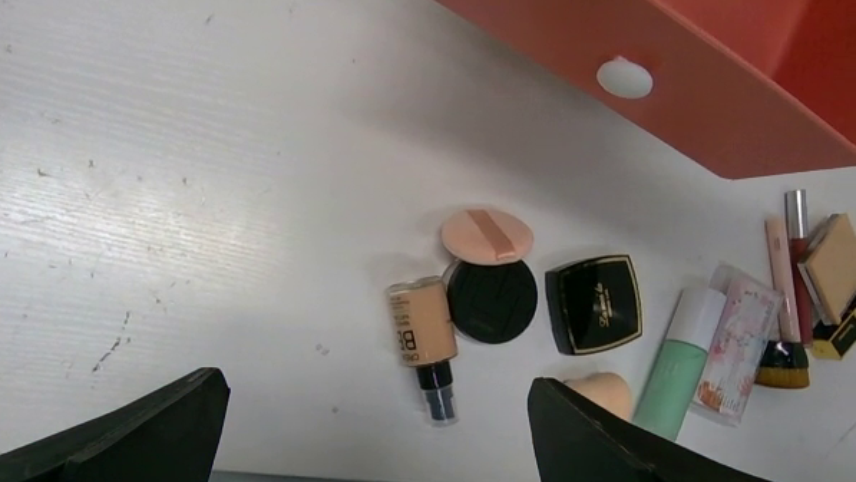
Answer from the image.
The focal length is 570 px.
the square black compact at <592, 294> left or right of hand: right
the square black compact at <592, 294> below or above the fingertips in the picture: above
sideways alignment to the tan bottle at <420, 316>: right: 1.9 centimeters
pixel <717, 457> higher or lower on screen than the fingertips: lower
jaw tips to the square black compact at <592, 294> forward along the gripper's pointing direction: 18.6 centimeters
